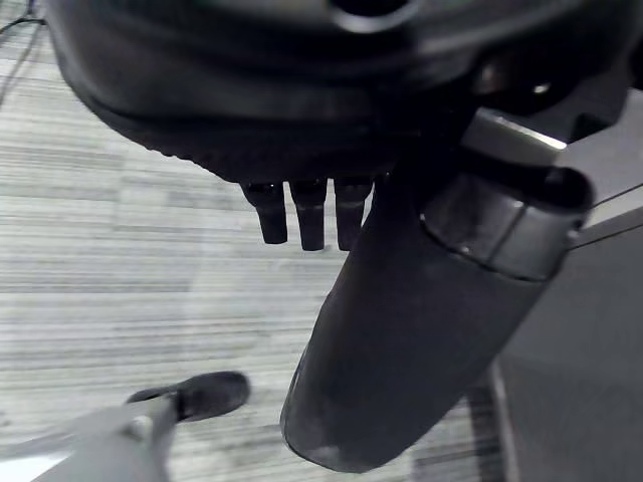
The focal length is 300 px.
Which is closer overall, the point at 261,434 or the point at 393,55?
the point at 393,55

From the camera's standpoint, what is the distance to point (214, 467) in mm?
501

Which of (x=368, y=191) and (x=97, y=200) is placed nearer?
(x=368, y=191)

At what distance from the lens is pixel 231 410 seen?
0.483 m

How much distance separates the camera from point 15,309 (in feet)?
1.564

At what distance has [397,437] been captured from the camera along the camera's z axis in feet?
0.260

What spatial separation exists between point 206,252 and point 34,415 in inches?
13.71

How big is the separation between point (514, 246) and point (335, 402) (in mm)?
60

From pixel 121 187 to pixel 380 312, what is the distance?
26.57 inches

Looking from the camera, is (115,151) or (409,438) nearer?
(409,438)

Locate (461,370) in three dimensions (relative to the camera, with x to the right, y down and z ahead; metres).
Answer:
(0.026, 0.024, 0.062)

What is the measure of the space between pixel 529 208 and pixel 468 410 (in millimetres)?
634

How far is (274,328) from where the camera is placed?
0.582 m

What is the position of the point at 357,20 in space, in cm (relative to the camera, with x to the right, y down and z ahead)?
(0.3, -3.0, 3.9)

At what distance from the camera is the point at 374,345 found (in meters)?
0.066

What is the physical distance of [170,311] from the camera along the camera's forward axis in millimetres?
537

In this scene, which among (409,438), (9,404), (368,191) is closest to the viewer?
(409,438)

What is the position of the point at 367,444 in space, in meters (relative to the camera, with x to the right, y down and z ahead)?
(0.009, 0.052, 0.082)

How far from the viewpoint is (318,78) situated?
0.047 meters

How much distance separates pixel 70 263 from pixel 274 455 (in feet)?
1.583

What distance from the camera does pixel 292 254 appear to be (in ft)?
2.074

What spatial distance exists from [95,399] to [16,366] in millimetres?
127

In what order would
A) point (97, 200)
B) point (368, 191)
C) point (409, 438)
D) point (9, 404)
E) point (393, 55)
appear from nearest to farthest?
point (393, 55)
point (409, 438)
point (368, 191)
point (9, 404)
point (97, 200)
